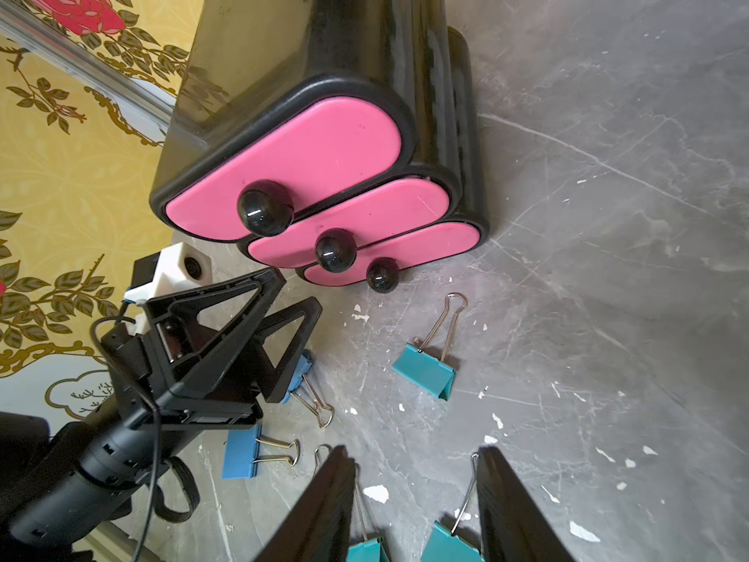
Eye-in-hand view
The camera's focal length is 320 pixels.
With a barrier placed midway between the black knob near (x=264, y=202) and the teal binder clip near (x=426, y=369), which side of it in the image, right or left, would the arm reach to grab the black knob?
left
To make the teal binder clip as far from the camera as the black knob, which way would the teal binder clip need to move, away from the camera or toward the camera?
toward the camera
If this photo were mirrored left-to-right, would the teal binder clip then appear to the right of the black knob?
no
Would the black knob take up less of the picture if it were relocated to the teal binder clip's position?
yes
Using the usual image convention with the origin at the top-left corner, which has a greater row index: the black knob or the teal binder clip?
the teal binder clip
